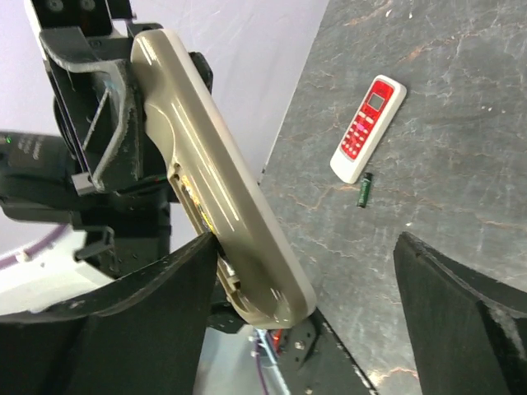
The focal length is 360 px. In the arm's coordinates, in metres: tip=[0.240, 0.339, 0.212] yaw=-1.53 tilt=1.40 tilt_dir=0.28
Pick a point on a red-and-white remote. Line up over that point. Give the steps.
Red-and-white remote: pixel (385, 94)
Where the gripper would land: (306, 238)
Offset right in the picture: about -0.101 m, ignoring height (the point only appears right of the landing spot because of the viewpoint)
Offset up in the picture: about 0.227 m
Picture right, in the arm's axes = (cos(yaw), sin(yaw)) = (cos(-1.53), sin(-1.53)) = (0.041, -0.999)
Picture up, in the arm's axes = (-sin(yaw), cos(yaw)) = (0.999, 0.041)
Move = offset right * picture right + offset up * picture up = -0.101 * (0.041, -0.999) + 0.227 * (0.999, 0.041) = (0.223, 0.110) m
Target = tip + move = (0.240, 0.339) + (0.223, 0.110) = (0.463, 0.449) m
Distance to move = sqrt(0.223^2 + 0.110^2) = 0.249 m
Lined up before moving (within 0.02 m)? 0.249 >= 0.02, so no
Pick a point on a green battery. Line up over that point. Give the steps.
Green battery: pixel (366, 181)
Where the gripper would land: (306, 238)
Offset right in the picture: about -0.155 m, ignoring height (the point only appears right of the landing spot because of the viewpoint)
Offset up in the picture: about 0.140 m
Picture right, in the arm's axes = (cos(yaw), sin(yaw)) = (cos(-1.53), sin(-1.53)) = (0.041, -0.999)
Picture up, in the arm's axes = (-sin(yaw), cos(yaw)) = (0.999, 0.041)
Move = offset right * picture right + offset up * picture up = -0.155 * (0.041, -0.999) + 0.140 * (0.999, 0.041) = (0.134, 0.161) m
Target = tip + move = (0.240, 0.339) + (0.134, 0.161) = (0.374, 0.500) m
Distance to move = sqrt(0.134^2 + 0.161^2) = 0.209 m
Lined up before moving (within 0.02 m)? 0.209 >= 0.02, so no
